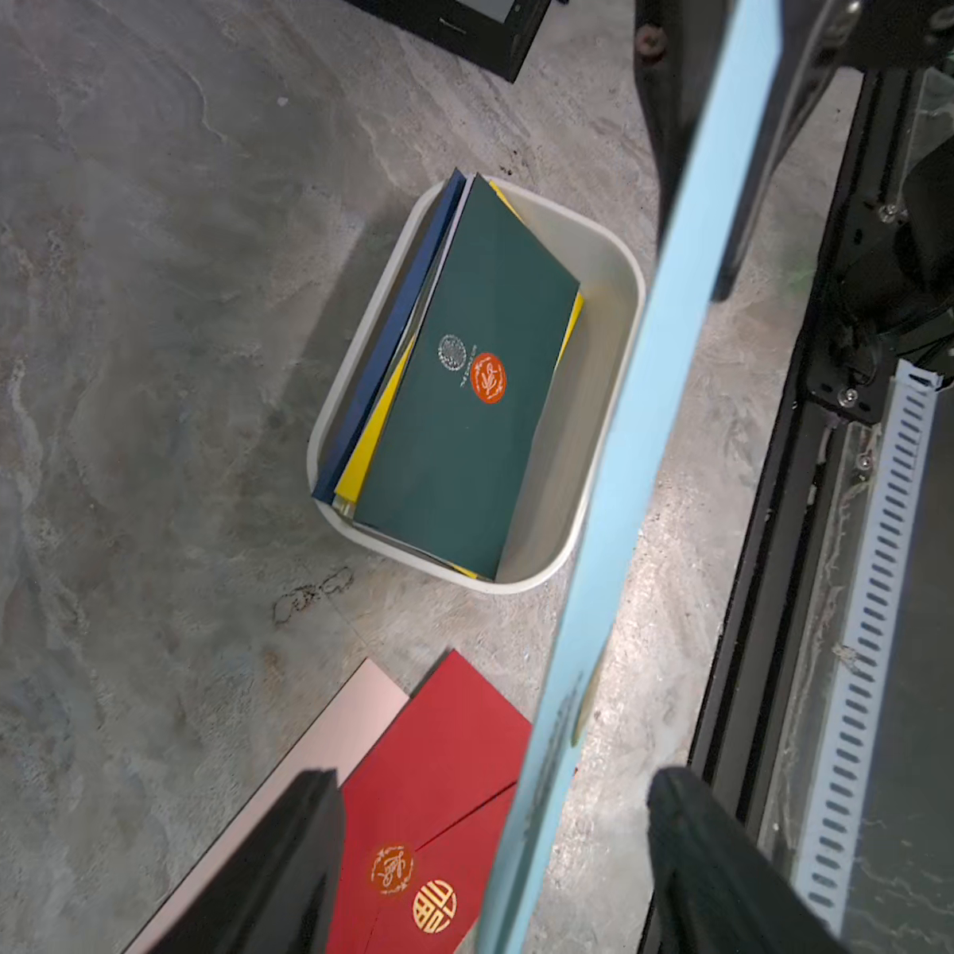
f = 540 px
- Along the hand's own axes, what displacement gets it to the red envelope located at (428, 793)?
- 42mm to the left, then 225mm down, then 156mm forward
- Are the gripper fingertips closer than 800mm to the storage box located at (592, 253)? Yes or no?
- Yes
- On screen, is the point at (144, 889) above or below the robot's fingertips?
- Below
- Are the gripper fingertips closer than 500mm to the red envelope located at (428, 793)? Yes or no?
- Yes
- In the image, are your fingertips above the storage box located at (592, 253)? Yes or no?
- No
